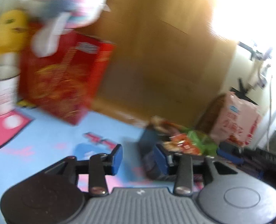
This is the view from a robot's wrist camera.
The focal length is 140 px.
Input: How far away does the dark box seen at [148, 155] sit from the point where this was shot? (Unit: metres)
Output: I'd estimate 0.274 metres.
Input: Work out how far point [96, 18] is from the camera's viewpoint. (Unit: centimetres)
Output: Its depth is about 31.3 centimetres.
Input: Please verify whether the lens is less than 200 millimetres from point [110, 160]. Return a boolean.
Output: True
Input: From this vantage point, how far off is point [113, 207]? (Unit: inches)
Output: Depth: 1.9 inches.
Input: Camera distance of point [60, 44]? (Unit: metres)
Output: That's 0.231 metres.
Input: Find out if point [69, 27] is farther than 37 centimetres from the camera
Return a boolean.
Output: False
